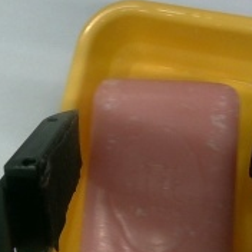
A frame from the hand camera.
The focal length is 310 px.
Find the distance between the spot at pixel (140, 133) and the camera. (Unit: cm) around 8.9 cm
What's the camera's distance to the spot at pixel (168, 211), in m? around 0.086 m
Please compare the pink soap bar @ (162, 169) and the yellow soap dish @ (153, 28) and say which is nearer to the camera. the pink soap bar
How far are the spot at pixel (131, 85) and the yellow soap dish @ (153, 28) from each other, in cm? around 4.1 cm
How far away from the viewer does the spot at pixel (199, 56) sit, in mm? around 130 mm
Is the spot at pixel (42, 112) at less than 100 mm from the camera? no
